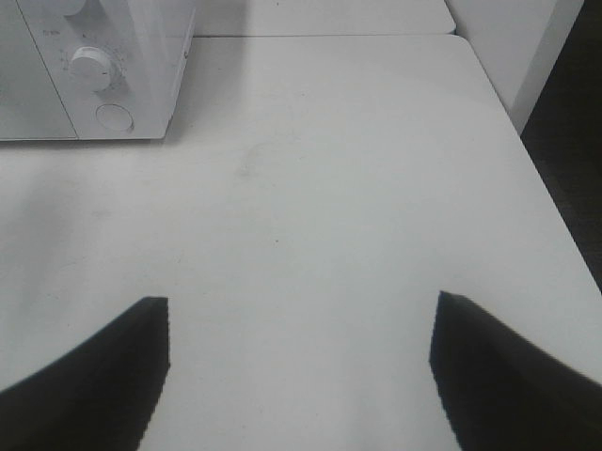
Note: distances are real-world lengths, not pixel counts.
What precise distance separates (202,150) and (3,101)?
0.202 metres

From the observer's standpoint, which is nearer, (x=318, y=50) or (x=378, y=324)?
(x=378, y=324)

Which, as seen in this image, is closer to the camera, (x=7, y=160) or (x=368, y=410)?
(x=368, y=410)

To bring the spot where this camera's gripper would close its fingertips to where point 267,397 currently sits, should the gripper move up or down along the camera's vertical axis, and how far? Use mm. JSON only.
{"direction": "down", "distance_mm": 112}

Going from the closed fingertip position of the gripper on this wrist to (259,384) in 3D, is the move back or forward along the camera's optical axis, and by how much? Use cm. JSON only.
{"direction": "forward", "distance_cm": 23.8}

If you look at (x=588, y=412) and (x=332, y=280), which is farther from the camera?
(x=332, y=280)

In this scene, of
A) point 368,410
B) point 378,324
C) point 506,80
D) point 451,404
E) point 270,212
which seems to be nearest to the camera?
point 451,404

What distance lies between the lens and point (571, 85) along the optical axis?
1.948 m

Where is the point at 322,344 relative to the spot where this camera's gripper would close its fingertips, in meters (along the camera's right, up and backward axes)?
(0.017, -0.080, -0.260)

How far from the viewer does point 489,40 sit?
64.6 cm

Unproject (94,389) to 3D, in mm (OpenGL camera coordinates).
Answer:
(-34, -30, -79)

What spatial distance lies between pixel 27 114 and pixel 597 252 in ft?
4.822

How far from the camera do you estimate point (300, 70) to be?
2.104ft

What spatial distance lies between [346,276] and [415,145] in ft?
0.668

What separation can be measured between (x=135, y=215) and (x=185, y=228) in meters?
0.054

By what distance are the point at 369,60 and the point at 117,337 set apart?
62.8 cm

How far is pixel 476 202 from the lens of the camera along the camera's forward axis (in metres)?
0.487

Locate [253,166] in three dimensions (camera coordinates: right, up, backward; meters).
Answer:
(-0.053, 0.044, -0.517)

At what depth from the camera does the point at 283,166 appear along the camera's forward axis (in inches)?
20.37

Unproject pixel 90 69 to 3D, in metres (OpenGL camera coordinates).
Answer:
(-0.193, 0.126, -0.435)

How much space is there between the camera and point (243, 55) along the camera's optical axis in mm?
664

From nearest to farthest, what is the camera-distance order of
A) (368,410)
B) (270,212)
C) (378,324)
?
(368,410), (378,324), (270,212)

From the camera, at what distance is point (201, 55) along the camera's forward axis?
0.663 meters

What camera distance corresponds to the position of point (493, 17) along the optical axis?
0.635 m

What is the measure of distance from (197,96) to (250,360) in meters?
0.360

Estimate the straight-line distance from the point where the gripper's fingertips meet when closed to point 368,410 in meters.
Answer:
0.260

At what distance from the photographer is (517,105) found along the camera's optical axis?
23.68 inches
